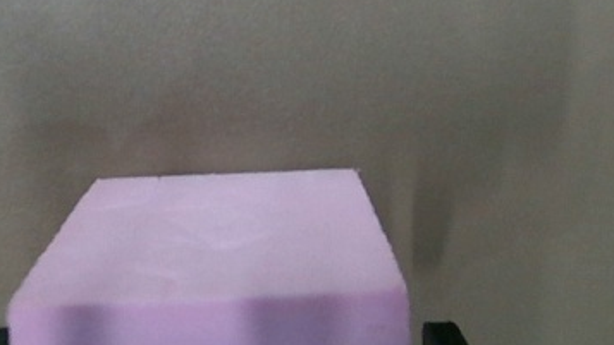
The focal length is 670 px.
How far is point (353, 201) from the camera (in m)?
0.147
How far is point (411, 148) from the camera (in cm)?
17.6
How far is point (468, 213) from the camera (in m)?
0.182
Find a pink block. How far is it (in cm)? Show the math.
Position in the image: (208, 326)
Endpoints: (11, 334), (408, 334)
Size in the image = 408 − 11 = 397 px
Real size ≈ 6.5 cm
Depth = focal length × real size / size in the image = 670 × 6.5 / 397 = 11.0 cm
